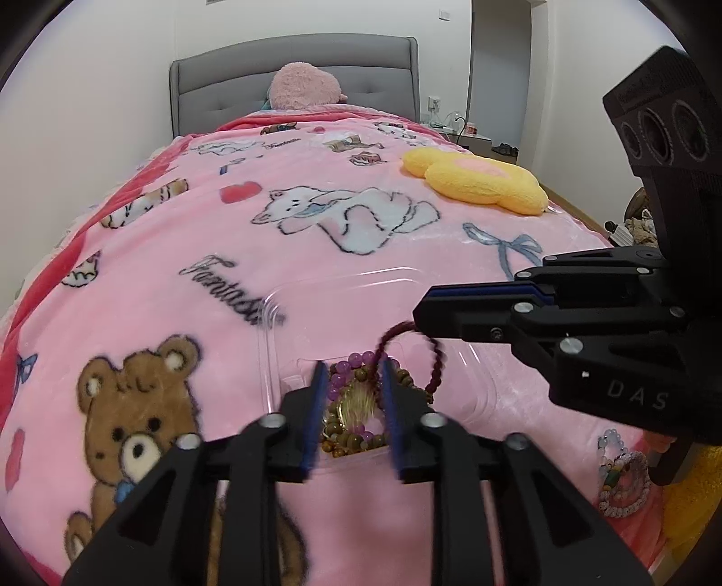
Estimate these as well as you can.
Input: By how much does the camera's distance to the wall socket located at [434, 105] exceed its distance to the pink plush blanket located at [316, 280]?
Output: 1295 millimeters.
Input: distance from camera to the grey tufted headboard located at [225, 81]?
Output: 1114 millimeters.
Input: Answer this for the image: point [497, 121] closer to the camera than the yellow flower-shaped pillow located at [479, 183]?
Output: No.
Input: How far back from the lens is point [493, 194]?
Output: 428 millimeters.
